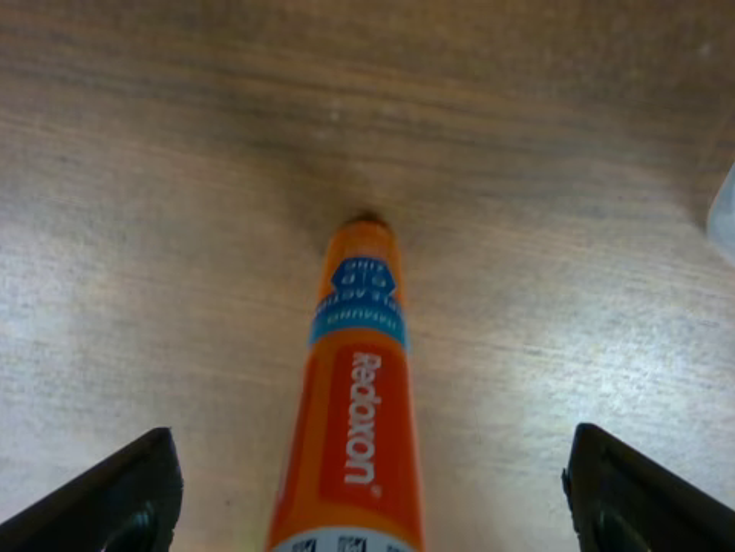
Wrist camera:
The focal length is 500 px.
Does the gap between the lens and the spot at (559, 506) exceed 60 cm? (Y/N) N
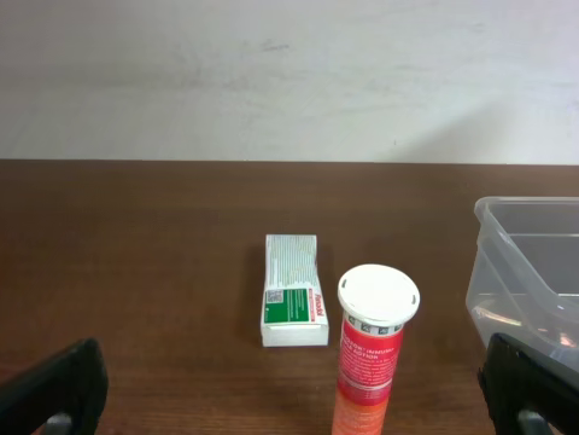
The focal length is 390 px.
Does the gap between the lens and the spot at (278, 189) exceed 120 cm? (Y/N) N
